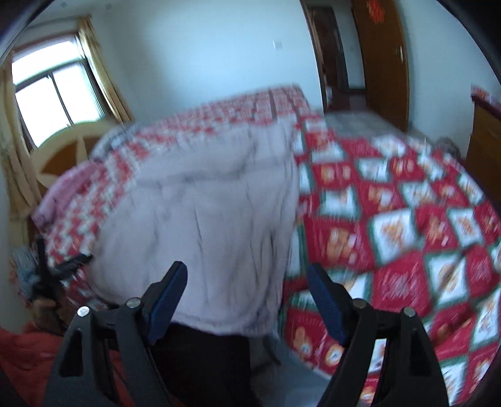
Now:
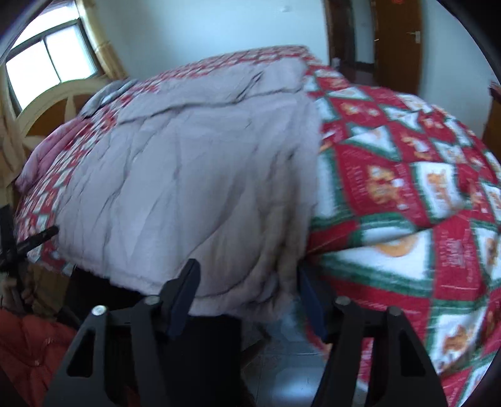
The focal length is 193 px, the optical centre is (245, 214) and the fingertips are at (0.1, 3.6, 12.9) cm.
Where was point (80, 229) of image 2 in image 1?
[120, 276]
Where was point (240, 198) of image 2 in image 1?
[242, 263]
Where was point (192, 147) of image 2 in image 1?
[207, 220]
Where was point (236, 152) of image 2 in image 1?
[239, 226]
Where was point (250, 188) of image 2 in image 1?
[249, 256]
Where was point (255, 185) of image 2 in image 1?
[252, 255]
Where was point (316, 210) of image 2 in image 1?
[288, 271]
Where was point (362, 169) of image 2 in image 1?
[324, 236]
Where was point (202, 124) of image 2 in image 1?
[212, 197]
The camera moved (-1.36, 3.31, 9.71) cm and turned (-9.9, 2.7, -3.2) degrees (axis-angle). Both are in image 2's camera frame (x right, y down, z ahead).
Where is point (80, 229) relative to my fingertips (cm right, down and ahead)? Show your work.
In image 1: (120, 276)
Lens distortion: too large to triangulate
Estimated depth ≈ 20.7 cm
Right of the camera ≈ -24.5 cm
Down from the camera ≈ 2.2 cm
Offset = (right, down, depth) - fingertips = (-24.5, 2.2, 20.7) - (0.1, 3.6, 12.9) = (-24.6, -1.4, 7.8) cm
Between the fingers? no
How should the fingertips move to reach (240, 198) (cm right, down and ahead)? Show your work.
In image 1: (242, 263)
Lens distortion: small
Corrected for the turn = (242, 263) rotated by (9.9, -2.7, 3.2) degrees = (231, 228)
Disparity in y = 228 - 198 = 30 px
Pixels from centre = 228 - 214 = 14 px
Depth = (focal length · move down - pixels from centre · move ahead) / disparity = (193 · 3.31 - 14 · 9.71) / 30 = (638.83 - 135.94) / 30 = 502.89 / 30 = 16.8 cm
Right of the camera = (x - centre x) · depth / focal length = (240 - 245) · 16.8 / 193 = -0.4 cm
Down from the camera = (y - centre y) · depth / focal length = (198 - 214) · 16.8 / 193 = -1.4 cm
Offset = (right, down, depth) - fingertips = (-0.4, -1.4, 16.8) - (0.1, 3.6, 12.9) = (-0.5, -5.0, 3.9) cm
Between the fingers? no
